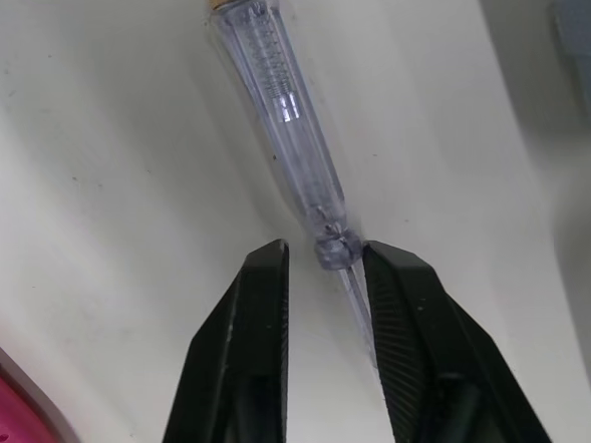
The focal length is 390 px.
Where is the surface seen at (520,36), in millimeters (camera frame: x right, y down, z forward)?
(47, -39, 81)

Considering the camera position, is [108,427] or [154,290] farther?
[108,427]

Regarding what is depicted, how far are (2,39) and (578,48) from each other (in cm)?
12.0

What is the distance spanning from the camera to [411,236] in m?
0.10

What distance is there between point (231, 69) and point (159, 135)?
2.3 cm

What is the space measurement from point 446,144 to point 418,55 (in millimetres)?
21

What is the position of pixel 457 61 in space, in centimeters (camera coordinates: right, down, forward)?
(3.5, -3.5, 8.4)

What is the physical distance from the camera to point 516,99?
0.282ft

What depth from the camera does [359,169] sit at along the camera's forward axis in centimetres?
9.4

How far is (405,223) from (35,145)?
0.09 meters

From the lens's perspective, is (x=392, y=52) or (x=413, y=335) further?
(x=392, y=52)

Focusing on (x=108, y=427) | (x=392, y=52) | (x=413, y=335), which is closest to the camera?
(x=413, y=335)

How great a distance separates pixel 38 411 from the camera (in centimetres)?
13.3

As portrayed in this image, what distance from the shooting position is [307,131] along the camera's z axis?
9.0 centimetres

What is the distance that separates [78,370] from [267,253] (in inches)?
3.18

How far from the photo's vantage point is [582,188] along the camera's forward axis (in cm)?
9.3

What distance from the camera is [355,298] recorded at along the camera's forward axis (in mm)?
107

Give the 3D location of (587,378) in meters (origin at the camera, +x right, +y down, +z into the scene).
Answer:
(0.088, 0.047, 0.116)

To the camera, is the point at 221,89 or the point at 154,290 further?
the point at 154,290

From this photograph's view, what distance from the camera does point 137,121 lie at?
9.1 centimetres

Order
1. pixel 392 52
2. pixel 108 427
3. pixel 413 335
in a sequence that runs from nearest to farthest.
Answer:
pixel 413 335, pixel 392 52, pixel 108 427

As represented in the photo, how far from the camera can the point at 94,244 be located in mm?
104
